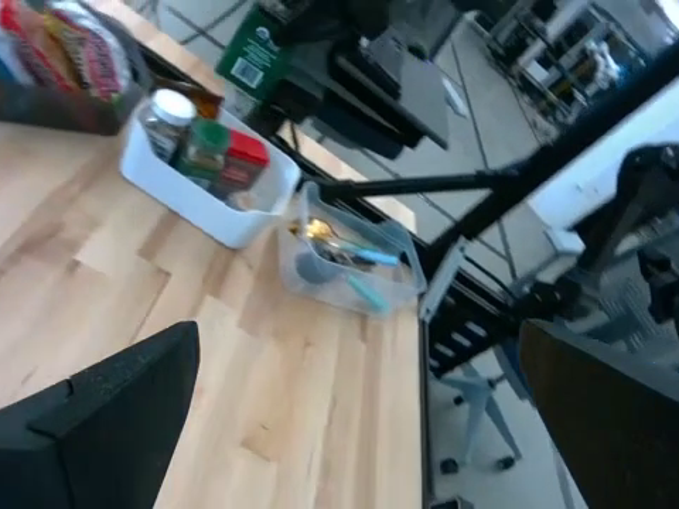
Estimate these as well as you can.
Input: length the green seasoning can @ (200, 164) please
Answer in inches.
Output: Roughly 2.8 in.
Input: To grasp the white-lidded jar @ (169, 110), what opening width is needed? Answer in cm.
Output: My estimate is 5.1 cm.
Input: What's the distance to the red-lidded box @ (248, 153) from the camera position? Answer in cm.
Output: The camera is 56.5 cm from the red-lidded box @ (248, 153).
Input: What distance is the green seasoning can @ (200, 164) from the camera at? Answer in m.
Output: Estimated at 0.515 m.
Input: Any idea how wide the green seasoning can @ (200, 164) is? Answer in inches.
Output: The green seasoning can @ (200, 164): about 1.6 in.
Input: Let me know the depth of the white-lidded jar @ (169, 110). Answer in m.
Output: 0.484 m or so.
